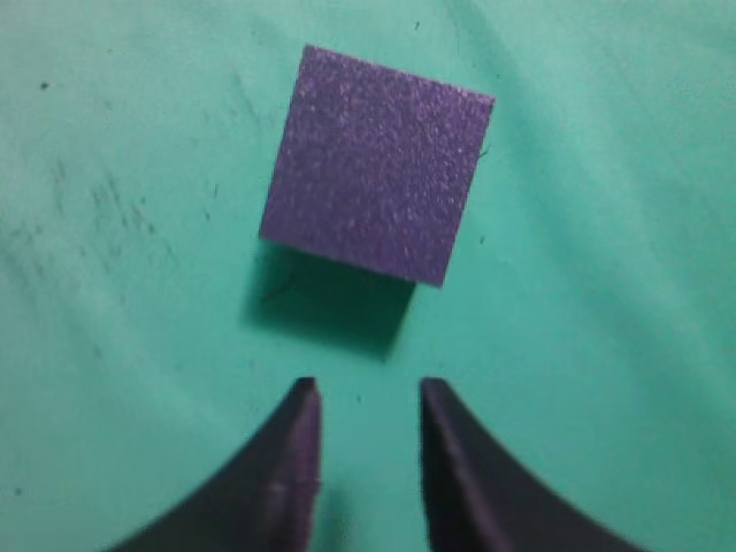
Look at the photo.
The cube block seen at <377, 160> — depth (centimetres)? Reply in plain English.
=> It's roughly 16.1 cm from the lens.
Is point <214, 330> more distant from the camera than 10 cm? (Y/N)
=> Y
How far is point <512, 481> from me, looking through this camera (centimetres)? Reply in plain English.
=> About 7.8 cm from the camera.
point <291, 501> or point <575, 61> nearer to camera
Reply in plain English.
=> It looks like point <291, 501> is nearer.
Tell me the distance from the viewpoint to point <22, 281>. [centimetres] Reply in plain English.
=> Estimated at 21.8 cm.
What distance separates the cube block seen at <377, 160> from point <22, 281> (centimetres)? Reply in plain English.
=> ~15.2 cm
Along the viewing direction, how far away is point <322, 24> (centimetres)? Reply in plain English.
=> Point <322, 24> sits about 21.1 cm away.
